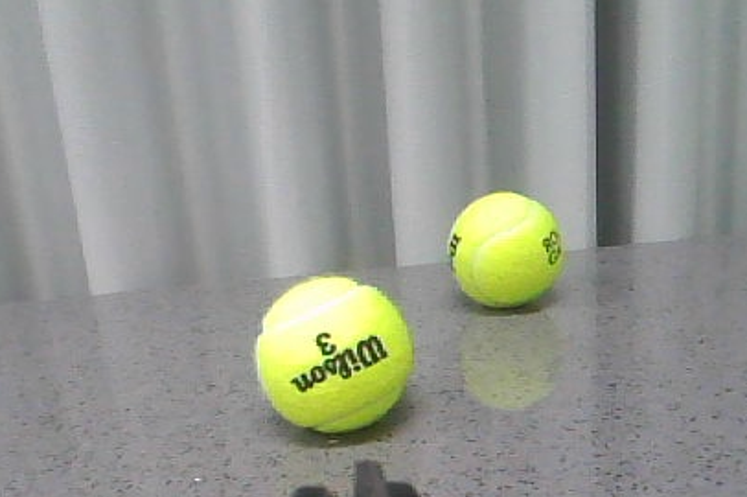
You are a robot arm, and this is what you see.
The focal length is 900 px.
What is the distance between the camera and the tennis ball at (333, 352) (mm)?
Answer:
367 millimeters
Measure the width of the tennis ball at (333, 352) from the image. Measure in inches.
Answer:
2.6 inches
